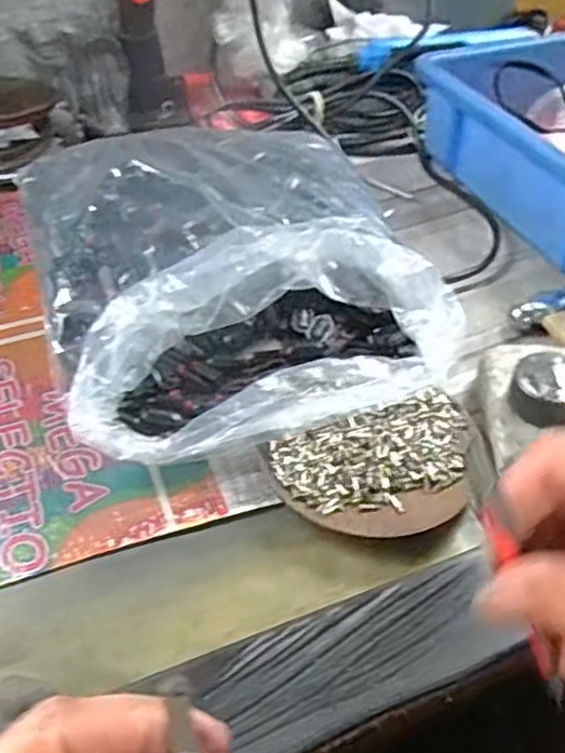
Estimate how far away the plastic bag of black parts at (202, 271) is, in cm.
44.7
